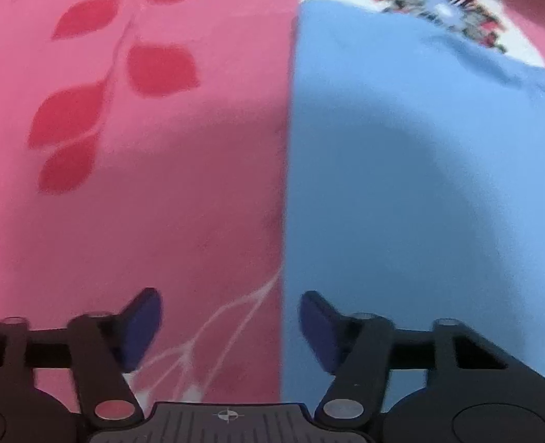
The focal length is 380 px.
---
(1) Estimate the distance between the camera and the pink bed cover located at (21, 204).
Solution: Roughly 17.3 centimeters
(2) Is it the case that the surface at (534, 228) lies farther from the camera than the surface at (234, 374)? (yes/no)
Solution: Yes
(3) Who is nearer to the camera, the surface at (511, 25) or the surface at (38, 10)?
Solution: The surface at (38, 10)
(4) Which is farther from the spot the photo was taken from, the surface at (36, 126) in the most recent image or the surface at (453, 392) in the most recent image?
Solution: The surface at (36, 126) in the most recent image
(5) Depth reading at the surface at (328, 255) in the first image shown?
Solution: Roughly 18.5 centimeters
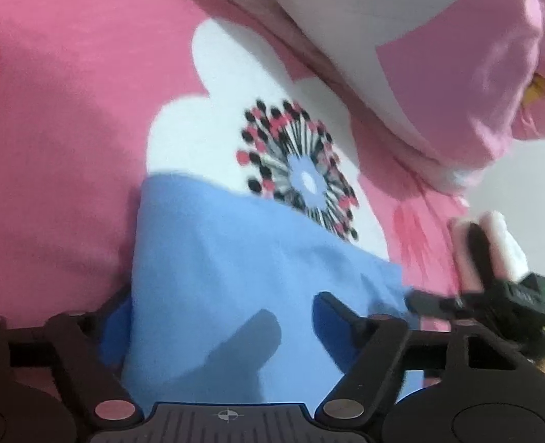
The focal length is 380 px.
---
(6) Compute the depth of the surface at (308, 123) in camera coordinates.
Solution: Roughly 28.6 centimeters
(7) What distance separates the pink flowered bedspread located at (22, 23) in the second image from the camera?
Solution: Roughly 12.0 centimeters
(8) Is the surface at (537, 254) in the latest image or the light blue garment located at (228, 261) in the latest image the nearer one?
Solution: The light blue garment located at (228, 261) in the latest image
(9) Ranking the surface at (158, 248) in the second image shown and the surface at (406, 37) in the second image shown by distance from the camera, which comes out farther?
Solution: The surface at (406, 37) in the second image shown
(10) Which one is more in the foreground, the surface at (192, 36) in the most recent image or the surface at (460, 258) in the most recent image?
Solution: The surface at (192, 36) in the most recent image
